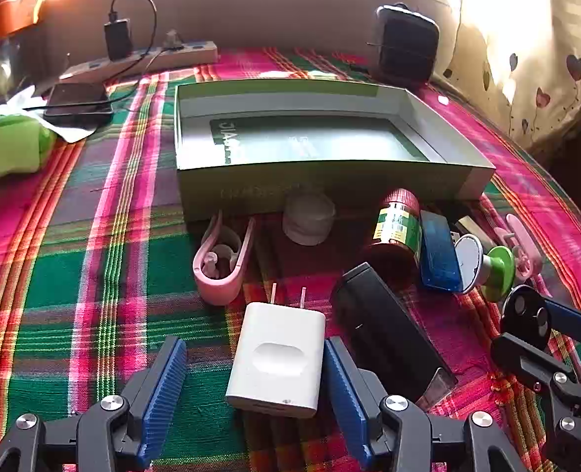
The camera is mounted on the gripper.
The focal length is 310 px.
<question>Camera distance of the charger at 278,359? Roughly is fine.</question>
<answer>Roughly 10 cm</answer>
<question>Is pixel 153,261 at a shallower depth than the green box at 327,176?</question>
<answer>Yes</answer>
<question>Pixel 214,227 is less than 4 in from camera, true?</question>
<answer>No</answer>
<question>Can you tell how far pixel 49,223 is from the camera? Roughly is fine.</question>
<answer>Roughly 15 cm</answer>
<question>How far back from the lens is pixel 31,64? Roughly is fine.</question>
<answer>Roughly 36 cm</answer>
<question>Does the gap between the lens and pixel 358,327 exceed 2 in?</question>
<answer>Yes</answer>
